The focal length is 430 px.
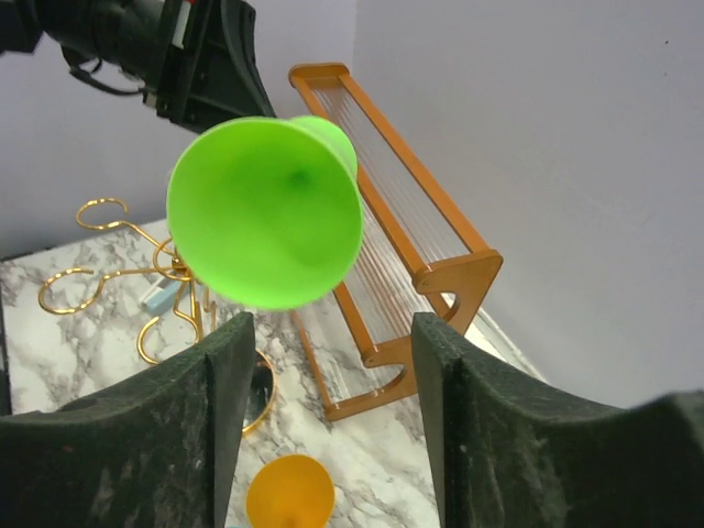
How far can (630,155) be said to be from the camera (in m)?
0.505

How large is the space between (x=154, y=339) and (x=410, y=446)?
434 mm

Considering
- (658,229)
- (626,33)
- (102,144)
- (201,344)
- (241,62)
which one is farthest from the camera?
(102,144)

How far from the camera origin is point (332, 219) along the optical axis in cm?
19.6

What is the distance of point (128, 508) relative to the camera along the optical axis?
6.6 centimetres

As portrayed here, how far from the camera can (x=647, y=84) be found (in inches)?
18.40

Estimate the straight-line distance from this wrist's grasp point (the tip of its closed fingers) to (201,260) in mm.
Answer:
73

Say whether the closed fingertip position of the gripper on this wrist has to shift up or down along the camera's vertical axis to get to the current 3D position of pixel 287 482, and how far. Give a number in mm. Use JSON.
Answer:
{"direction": "down", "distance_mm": 211}

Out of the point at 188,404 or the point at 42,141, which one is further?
the point at 42,141

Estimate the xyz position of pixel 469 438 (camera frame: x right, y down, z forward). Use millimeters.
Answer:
(22, 33, 82)

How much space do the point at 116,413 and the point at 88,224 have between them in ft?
3.030

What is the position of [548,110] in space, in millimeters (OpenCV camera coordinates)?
(261, -209, 578)

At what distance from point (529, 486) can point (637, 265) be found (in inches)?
22.90

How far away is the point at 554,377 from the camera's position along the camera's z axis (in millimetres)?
713

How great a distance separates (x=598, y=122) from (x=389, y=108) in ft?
1.453

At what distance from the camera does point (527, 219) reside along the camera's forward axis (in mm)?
667

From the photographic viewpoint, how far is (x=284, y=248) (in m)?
0.208

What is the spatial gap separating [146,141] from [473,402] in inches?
34.17

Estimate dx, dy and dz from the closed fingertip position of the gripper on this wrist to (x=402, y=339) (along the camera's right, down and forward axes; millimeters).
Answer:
(66, 73, 391)

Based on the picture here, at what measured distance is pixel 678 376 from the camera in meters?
0.535

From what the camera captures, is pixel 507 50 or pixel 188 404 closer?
pixel 188 404

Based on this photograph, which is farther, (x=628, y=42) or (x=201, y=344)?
(x=628, y=42)

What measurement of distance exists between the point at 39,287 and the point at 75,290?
61mm

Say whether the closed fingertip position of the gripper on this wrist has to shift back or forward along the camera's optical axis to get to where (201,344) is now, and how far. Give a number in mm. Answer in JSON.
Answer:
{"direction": "back", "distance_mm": 40}

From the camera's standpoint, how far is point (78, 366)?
0.649 m

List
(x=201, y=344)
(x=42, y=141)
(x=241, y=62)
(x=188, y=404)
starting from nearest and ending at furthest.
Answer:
(x=188, y=404), (x=201, y=344), (x=241, y=62), (x=42, y=141)

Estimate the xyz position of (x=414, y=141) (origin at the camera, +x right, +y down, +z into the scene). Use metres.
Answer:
(0.117, -0.244, 0.846)
